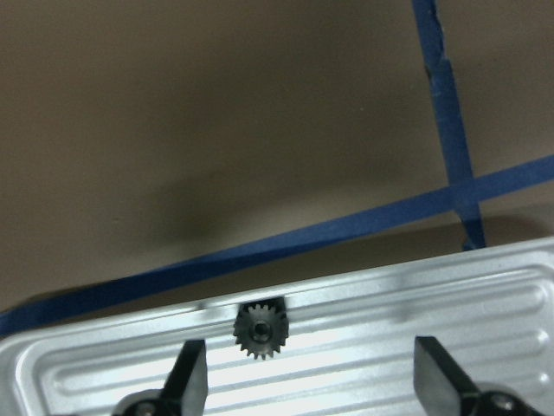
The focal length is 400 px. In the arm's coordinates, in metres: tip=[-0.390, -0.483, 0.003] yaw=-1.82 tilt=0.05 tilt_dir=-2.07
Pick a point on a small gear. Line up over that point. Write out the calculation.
Small gear: at (260, 333)
Where the gripper would land: (306, 344)
Gap right in the image ~ -0.019 m
Gap up in the image ~ 0.010 m
Image right, in the arm's axes = (cos(yaw), sin(yaw)) = (cos(-1.82), sin(-1.82)) = (-0.247, -0.969)
Image up, in the arm's axes = (-sin(yaw), cos(yaw)) = (0.969, -0.247)
Move = gap right * image right + gap up * image up = -0.019 * (-0.247, -0.969) + 0.010 * (0.969, -0.247) = (0.014, 0.016) m
Goal = tip + move = (-0.390, -0.483) + (0.014, 0.016) = (-0.376, -0.467) m
Distance to move = sqrt(0.014**2 + 0.016**2) = 0.021 m
Lined up already (within 0.02 m)? 0.021 >= 0.02, so no
